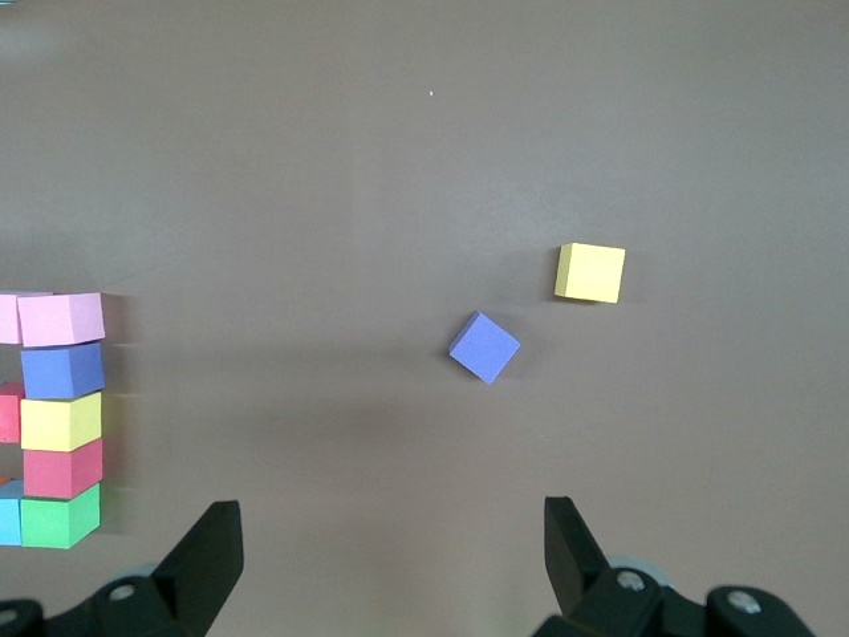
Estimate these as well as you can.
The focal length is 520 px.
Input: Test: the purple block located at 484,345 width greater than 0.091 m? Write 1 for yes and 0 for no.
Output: 0
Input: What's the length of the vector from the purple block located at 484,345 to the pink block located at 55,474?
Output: 0.550 m
